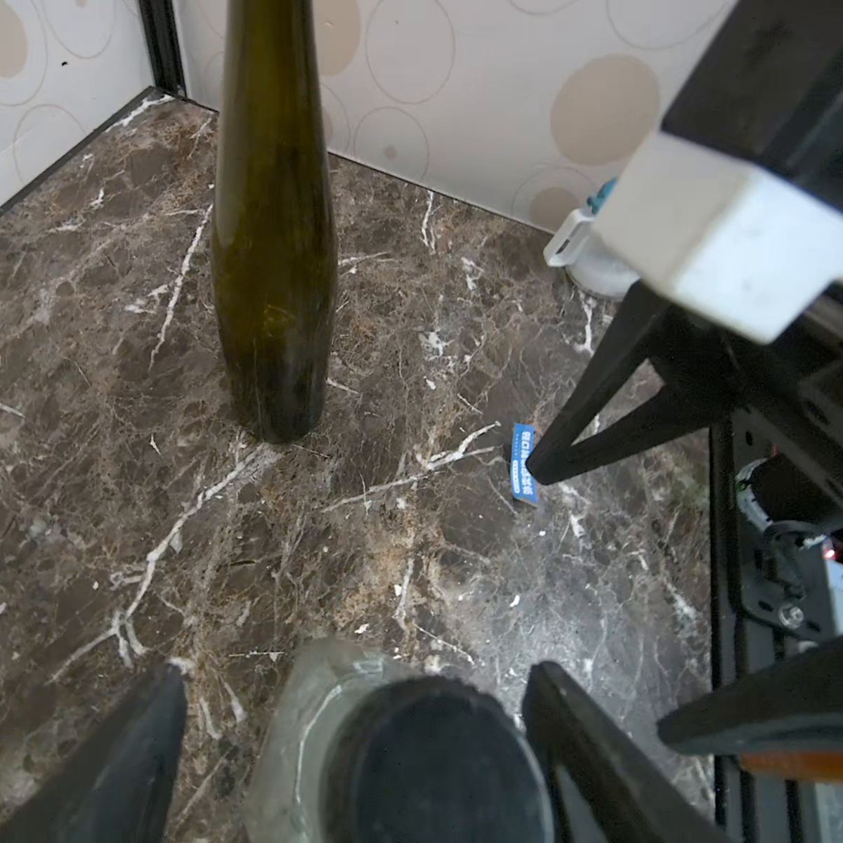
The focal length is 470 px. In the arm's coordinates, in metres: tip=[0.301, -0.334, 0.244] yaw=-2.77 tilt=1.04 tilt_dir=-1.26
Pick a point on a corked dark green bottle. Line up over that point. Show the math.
Corked dark green bottle: pixel (272, 188)
Spot straight below the gripper: (354, 686)
Gap right in the image ≈ -0.034 m
Gap up in the image ≈ 0.188 m
Image right, in the arm's axes = (cos(yaw), sin(yaw)) = (cos(-2.77), sin(-2.77)) = (-0.932, -0.363)
Image up, in the arm's axes = (-sin(yaw), cos(yaw)) = (0.363, -0.932)
Move = gap right × image right + gap up × image up = -0.034 × (-0.932, -0.363) + 0.188 × (0.363, -0.932) = (0.100, -0.163) m
New position = tip + move = (0.301, -0.334) + (0.100, -0.163) = (0.401, -0.497) m
Distance to move = √(0.100² + (-0.163)²) = 0.191 m
Lined up to begin with (within 0.02 m)? 0.191 ≥ 0.02, so no
